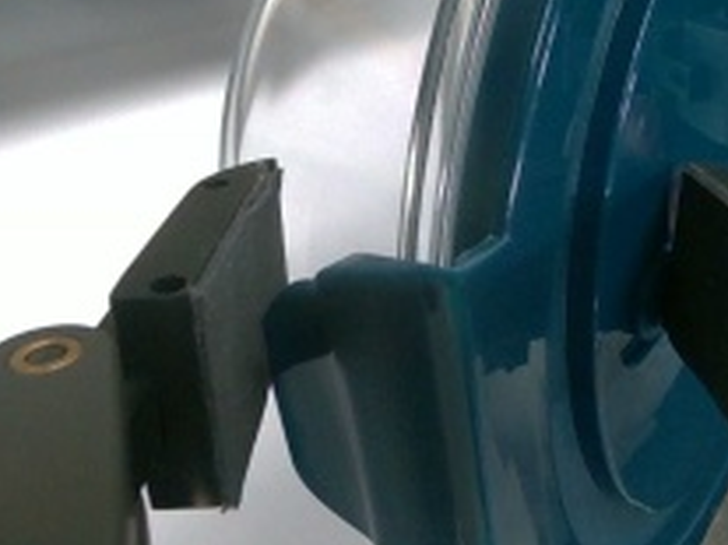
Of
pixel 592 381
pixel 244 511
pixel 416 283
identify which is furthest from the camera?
pixel 244 511

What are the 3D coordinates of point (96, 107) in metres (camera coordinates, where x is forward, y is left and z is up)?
(0.255, 0.087, 0.054)

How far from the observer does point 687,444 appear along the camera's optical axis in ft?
0.493

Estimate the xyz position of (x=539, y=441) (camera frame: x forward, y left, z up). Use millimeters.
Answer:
(96, -22, -21)

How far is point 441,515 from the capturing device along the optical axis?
9.0cm

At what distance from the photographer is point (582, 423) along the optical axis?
0.104 m

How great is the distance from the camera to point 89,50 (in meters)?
0.260

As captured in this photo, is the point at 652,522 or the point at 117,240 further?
the point at 117,240

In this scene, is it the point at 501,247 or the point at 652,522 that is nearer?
the point at 501,247

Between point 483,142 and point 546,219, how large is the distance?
0.012m

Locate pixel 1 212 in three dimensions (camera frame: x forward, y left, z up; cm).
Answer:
(22.9, 10.4, 1.8)

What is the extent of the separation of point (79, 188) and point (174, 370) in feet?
0.595

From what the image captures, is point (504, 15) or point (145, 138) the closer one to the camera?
point (504, 15)

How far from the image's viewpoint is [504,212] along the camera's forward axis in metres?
0.085

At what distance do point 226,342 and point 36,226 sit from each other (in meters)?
0.170

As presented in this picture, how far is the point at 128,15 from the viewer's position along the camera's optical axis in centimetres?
27.3

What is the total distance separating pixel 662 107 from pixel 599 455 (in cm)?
5.1

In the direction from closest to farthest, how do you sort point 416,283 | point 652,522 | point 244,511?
point 416,283
point 652,522
point 244,511

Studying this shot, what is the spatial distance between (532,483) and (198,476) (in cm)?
4.1

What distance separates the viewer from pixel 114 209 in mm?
247

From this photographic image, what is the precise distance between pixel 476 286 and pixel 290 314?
0.028 metres

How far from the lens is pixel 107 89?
0.259 meters

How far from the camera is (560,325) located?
0.095 m
